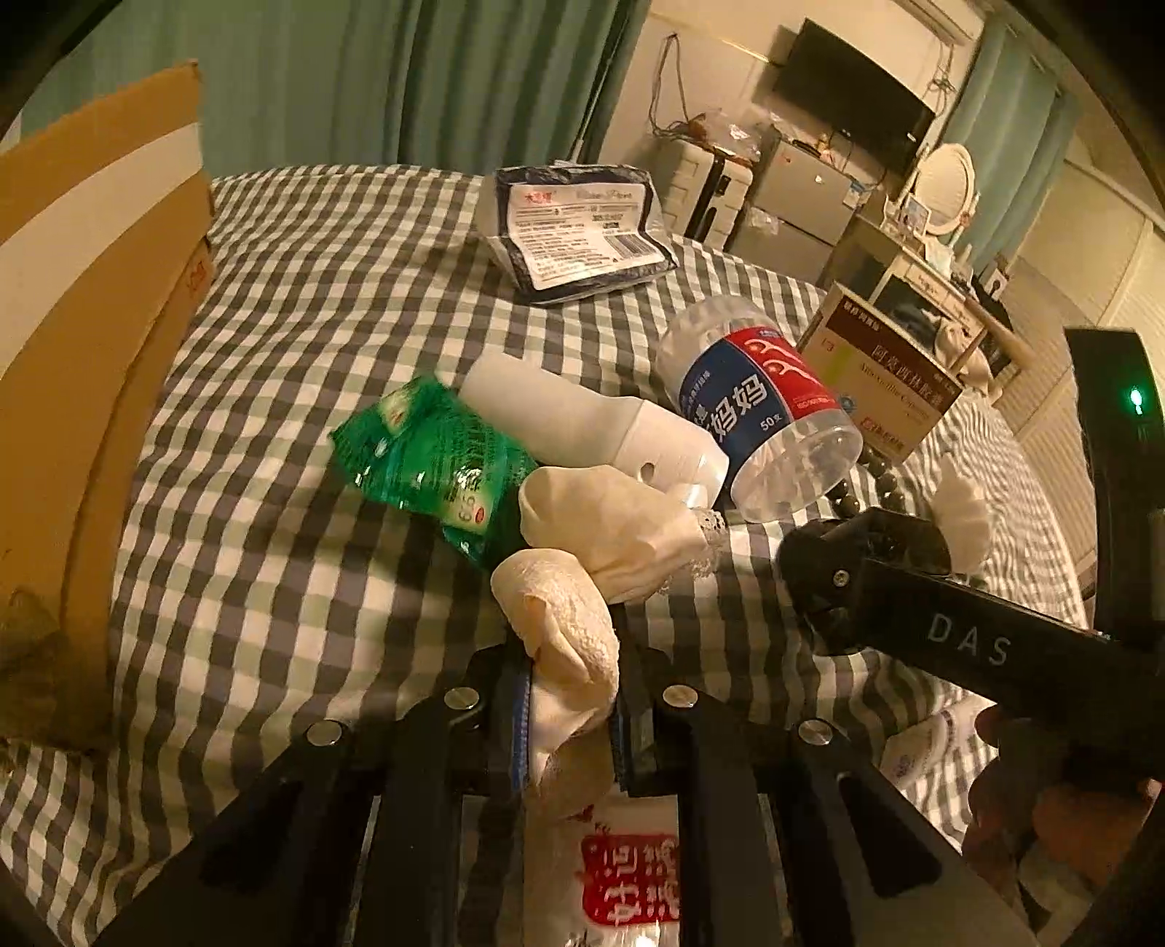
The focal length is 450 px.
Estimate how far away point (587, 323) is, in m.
0.22
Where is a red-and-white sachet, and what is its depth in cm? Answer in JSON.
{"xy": [627, 875], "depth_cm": 8.1}
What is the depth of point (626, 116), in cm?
123.5
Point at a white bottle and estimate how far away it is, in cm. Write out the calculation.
Location: (583, 423)
Edges: (460, 388), (725, 475)
Size in pixels = √((725 − 460)² + (475 − 388)²) = 279 px
Actual size ≈ 9.4 cm
Depth = focal length × actual size ÷ size in pixels = 450 × 9.4 ÷ 279 = 15.2 cm
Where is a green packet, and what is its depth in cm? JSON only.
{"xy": [437, 456], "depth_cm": 11.3}
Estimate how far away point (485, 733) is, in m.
0.07
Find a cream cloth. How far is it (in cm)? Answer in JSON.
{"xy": [576, 649], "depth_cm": 8.6}
